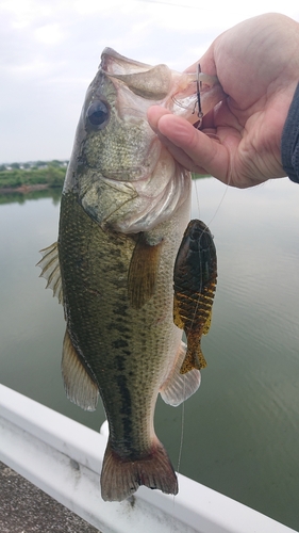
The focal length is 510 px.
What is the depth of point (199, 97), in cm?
35.3
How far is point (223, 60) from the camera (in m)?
0.394
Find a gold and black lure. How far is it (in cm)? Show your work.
Pixel: (195, 290)
Edge pixels: (190, 369), (197, 220)
Span in pixels = √((197 − 190)² + (369 − 220)²) = 149 px
Real span ≈ 10.2 cm
Distance from the camera = focal length × real span / span in pixels = 510 × 10.2 / 149 = 34.9 cm
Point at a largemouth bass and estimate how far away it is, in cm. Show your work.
Pixel: (122, 267)
Edge pixels: (119, 55), (126, 497)
Span in pixels = √((126 − 119)² + (497 − 55)²) = 442 px
Real span ≈ 33.6 cm
Distance from the camera = focal length × real span / span in pixels = 510 × 33.6 / 442 = 38.8 cm
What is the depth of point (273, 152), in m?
0.382
